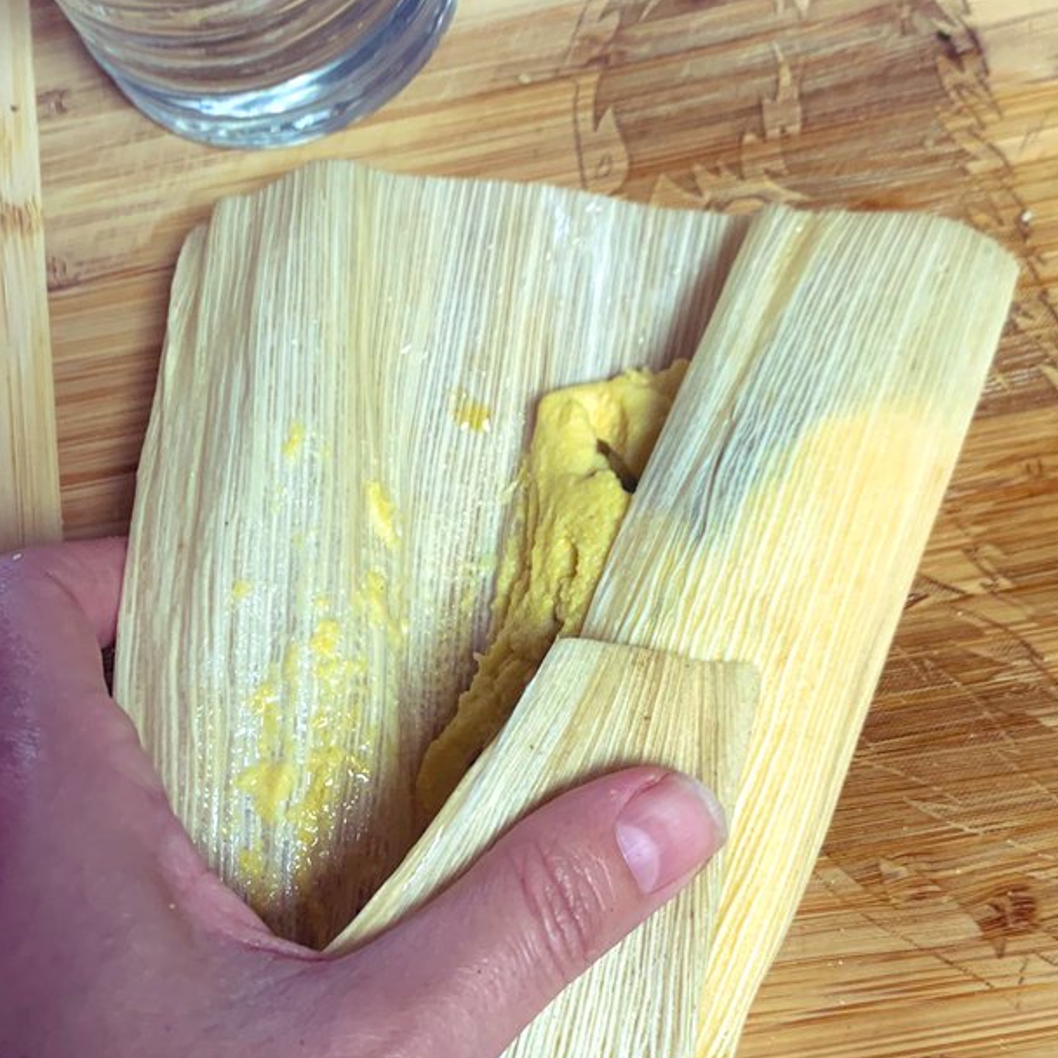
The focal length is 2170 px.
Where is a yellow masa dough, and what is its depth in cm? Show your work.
Location: (552, 550)
Edge pixels: (427, 816), (636, 369)
Apparent size = √((636 − 427)² + (816 − 369)²) = 493 px
Real size ≈ 8.1 cm
Distance from the camera = focal length × real size / apparent size = 2170 × 8.1 / 493 = 35.7 cm
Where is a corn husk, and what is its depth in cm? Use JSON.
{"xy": [409, 533], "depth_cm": 36.3}
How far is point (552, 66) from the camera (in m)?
0.391
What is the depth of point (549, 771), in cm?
32.1
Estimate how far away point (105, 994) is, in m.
0.295
